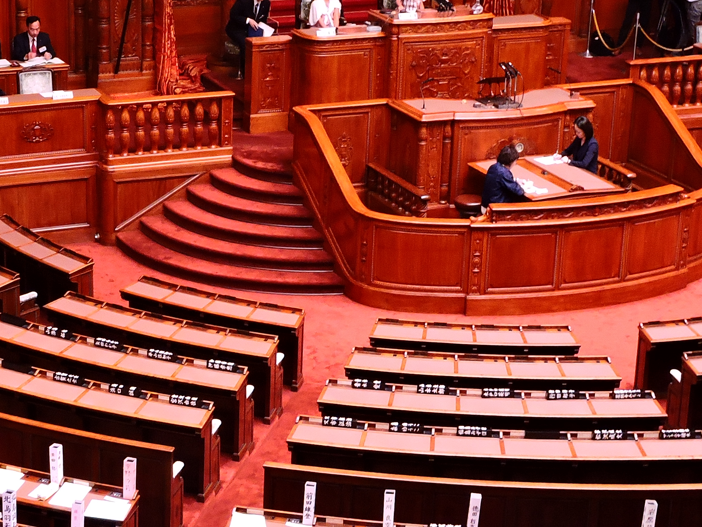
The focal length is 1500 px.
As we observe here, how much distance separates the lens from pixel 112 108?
1406cm

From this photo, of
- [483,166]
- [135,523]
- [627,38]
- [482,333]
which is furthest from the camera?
[627,38]

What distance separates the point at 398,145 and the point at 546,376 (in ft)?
15.2

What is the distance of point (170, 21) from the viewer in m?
15.3

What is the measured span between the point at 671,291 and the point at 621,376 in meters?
2.46

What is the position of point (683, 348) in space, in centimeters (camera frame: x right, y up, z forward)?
(239, -61, 1112)

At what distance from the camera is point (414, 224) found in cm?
1299

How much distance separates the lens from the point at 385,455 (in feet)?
29.4

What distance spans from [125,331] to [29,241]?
204 cm

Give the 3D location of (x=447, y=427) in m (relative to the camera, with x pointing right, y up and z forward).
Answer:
(0.59, -1.00, 9.34)

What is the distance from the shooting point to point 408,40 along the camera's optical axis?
49.8 feet

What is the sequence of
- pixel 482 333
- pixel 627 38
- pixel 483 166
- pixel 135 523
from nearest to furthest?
pixel 135 523 → pixel 482 333 → pixel 483 166 → pixel 627 38

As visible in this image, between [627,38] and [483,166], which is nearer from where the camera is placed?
[483,166]

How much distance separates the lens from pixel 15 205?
14.0 metres

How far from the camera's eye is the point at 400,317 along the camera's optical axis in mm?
13105

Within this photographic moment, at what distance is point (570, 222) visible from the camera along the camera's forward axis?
1314 cm

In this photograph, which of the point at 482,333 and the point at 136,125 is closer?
the point at 482,333

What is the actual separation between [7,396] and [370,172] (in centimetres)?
596

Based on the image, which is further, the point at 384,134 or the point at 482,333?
the point at 384,134

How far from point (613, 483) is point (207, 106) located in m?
6.89

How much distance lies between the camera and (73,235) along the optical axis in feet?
47.2

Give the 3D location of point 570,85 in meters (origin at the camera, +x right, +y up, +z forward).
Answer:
(2.27, 1.85, 15.85)

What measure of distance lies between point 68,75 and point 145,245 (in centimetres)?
291
